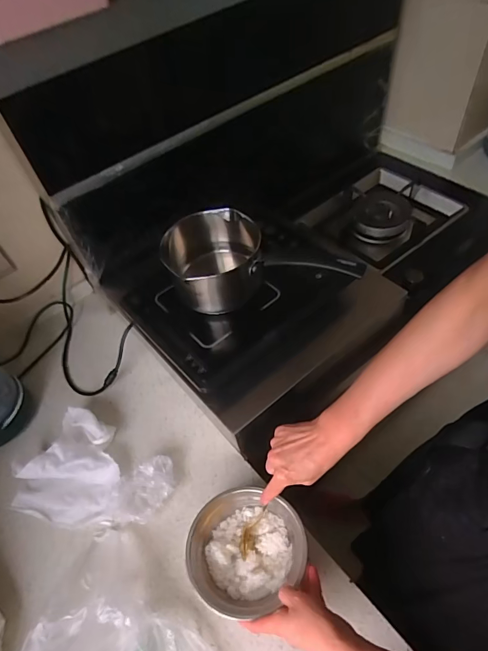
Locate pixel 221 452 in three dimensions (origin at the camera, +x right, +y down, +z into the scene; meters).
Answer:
(-0.039, 0.234, 0.652)

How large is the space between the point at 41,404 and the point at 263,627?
0.600 metres

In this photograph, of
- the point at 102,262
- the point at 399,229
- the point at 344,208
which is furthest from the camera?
the point at 344,208

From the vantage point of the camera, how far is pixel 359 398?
1.470 feet

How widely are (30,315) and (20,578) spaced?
0.575 metres

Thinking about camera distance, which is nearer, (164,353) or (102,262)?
(164,353)

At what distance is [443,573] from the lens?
371 mm

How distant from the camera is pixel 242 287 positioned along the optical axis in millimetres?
643

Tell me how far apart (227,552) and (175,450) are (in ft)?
0.679

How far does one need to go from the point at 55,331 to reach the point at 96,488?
0.412m

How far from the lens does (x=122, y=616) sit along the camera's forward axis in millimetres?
437

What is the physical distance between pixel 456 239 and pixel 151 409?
80.3cm

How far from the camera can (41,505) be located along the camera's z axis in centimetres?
61.9

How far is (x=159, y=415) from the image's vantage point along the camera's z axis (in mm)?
718

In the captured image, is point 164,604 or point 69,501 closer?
point 164,604

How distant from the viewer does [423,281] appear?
0.839 m

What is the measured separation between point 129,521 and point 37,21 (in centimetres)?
70.6

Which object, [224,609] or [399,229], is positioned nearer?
[224,609]

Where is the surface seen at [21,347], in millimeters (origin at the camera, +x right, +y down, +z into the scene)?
(-510, 66, 899)

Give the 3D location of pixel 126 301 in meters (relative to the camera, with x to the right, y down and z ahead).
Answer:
(-0.219, -0.031, 0.741)

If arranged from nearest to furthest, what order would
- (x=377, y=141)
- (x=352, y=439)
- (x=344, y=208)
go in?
1. (x=352, y=439)
2. (x=344, y=208)
3. (x=377, y=141)

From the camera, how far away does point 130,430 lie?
27.93 inches

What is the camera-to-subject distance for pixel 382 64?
114.6 centimetres
